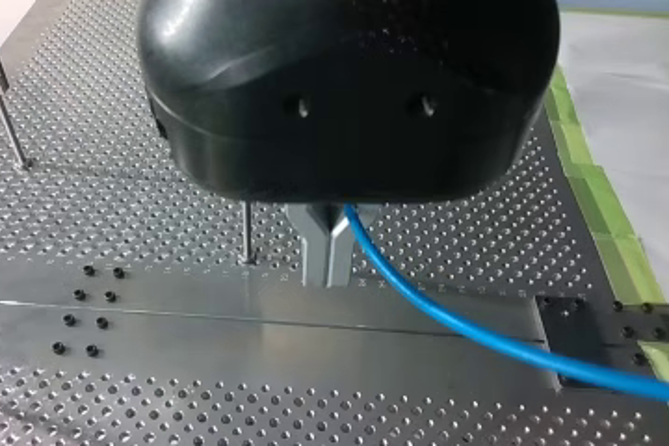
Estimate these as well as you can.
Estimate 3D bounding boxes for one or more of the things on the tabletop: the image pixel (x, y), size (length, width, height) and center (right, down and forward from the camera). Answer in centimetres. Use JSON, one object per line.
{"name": "metal post", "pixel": [248, 257], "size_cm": [1.9, 1.3, 6.5], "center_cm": [-8.6, 1.2, 56.4]}

